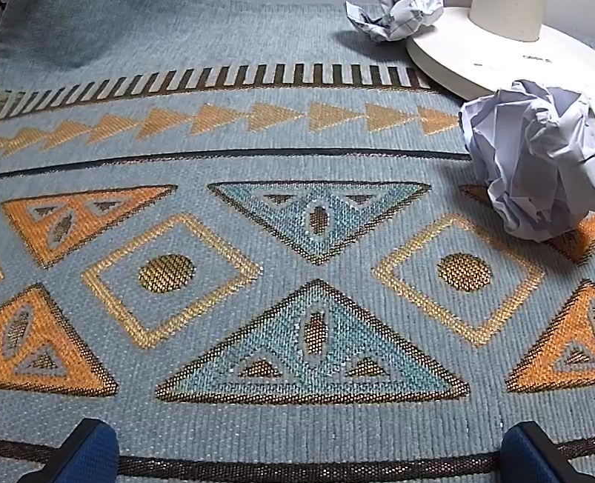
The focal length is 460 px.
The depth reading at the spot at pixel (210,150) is 7.5 inches.
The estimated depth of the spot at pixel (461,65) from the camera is 8.5 inches.
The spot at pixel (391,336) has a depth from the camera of 5.1 inches.
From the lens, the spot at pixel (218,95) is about 8.8 inches away.
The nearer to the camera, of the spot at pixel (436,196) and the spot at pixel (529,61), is the spot at pixel (436,196).
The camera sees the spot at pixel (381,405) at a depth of 4.5 inches.
